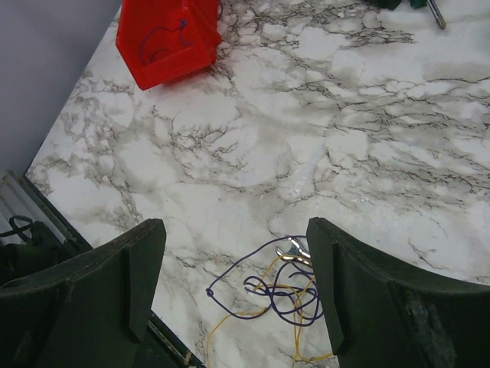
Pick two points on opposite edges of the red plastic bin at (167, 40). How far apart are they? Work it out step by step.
Real size ≈ 13.3 cm
Edge pixels: (116, 44), (217, 44)
Apparent size = 217 - 116 = 101 px
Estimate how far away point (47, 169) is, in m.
0.540
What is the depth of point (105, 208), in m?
0.432
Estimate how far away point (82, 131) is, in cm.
52.0
